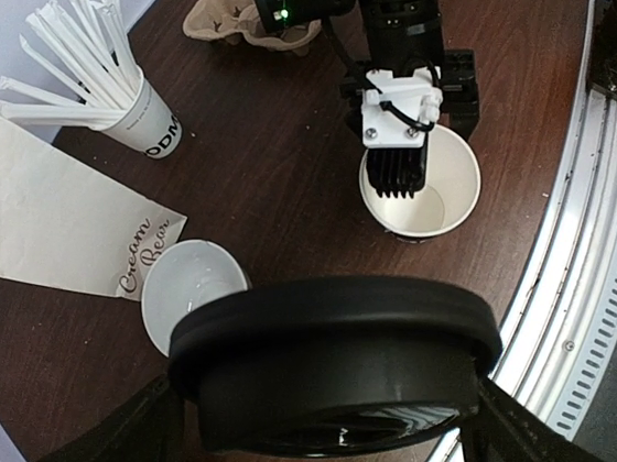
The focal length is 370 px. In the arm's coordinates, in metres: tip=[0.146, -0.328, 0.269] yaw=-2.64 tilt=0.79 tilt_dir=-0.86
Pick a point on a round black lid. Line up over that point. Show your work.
Round black lid: at (331, 356)
Going straight down, the gripper lands at: (322, 400)
Gap right in the picture ≈ 0.010 m
Gap up in the picture ≈ 0.014 m
Picture right, in the arm's axes = (cos(yaw), sin(yaw)) = (cos(-2.64), sin(-2.64)) = (-0.877, -0.481)
Picture up, in the arm's axes = (-sin(yaw), cos(yaw)) = (0.481, -0.877)
Move = gap right × picture right + gap up × picture up = 0.010 × (-0.877, -0.481) + 0.014 × (0.481, -0.877) = (-0.002, -0.017) m
Target = tip + move = (0.146, -0.328) + (-0.002, -0.017) = (0.144, -0.345) m
Length of the move = √((-0.002)² + (-0.017)²) = 0.017 m
Lined up before the move (within 0.02 m)? 0.017 < 0.02, so yes
